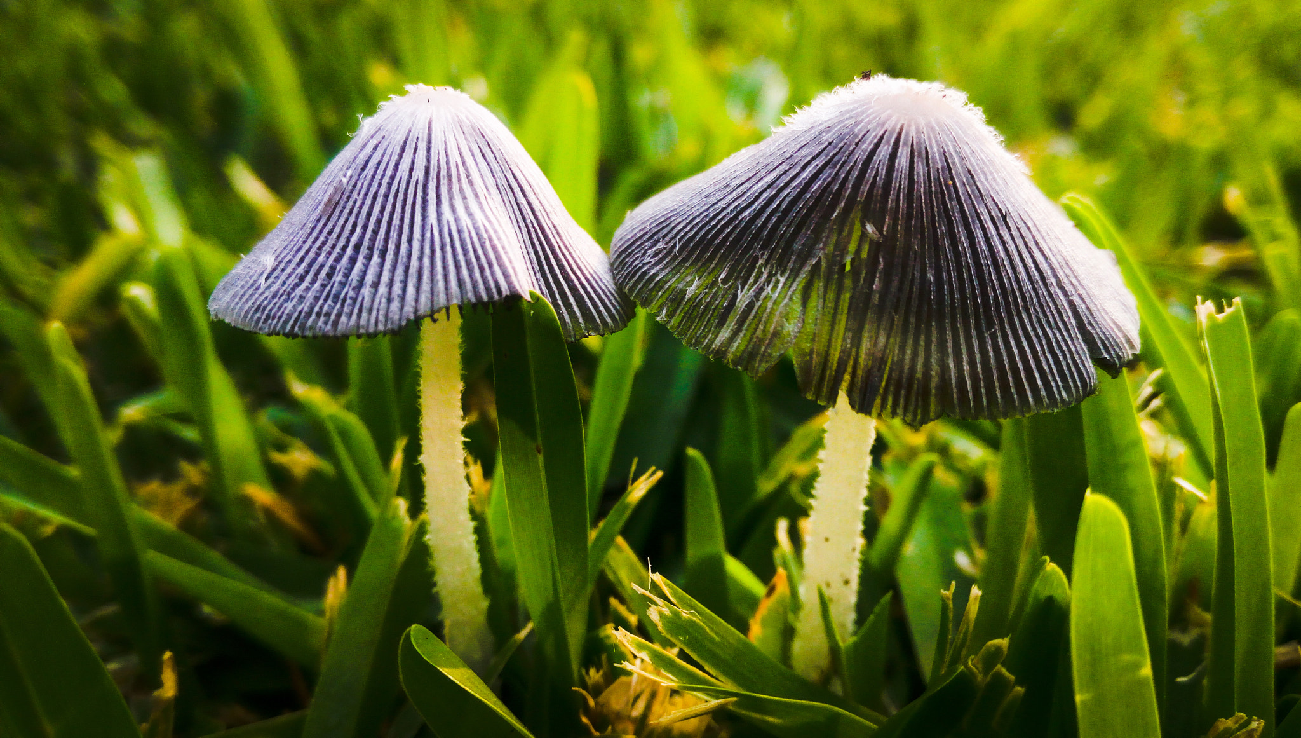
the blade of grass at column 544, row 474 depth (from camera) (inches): 2
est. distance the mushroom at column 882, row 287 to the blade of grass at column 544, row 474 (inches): 1
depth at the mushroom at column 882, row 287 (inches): 2
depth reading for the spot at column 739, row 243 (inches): 2
